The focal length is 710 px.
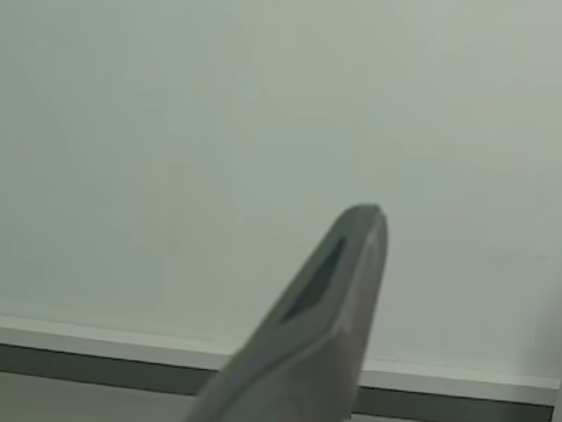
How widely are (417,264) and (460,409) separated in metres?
0.180

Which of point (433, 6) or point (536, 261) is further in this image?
point (536, 261)

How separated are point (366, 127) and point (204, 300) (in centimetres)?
25.7

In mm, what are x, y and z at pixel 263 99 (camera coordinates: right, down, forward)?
(-14, -93, 620)

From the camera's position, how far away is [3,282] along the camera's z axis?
2.654ft

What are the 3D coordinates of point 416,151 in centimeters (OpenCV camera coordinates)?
(11.0, -5.1, 59.8)

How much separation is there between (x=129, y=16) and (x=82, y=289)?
0.292 metres

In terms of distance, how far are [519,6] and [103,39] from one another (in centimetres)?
33.8

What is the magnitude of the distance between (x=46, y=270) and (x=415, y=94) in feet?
1.356

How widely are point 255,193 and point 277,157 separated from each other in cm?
4.4

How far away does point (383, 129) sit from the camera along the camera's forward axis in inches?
23.54

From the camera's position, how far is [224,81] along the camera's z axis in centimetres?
62.2

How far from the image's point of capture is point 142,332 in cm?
79.2

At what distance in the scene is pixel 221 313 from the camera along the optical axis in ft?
2.466

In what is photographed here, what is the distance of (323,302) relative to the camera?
97 mm

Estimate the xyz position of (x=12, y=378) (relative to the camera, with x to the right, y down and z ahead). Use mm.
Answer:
(-265, 172, 852)

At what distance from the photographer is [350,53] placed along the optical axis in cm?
57.4

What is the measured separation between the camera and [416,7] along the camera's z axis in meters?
0.538

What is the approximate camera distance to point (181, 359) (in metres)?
0.778
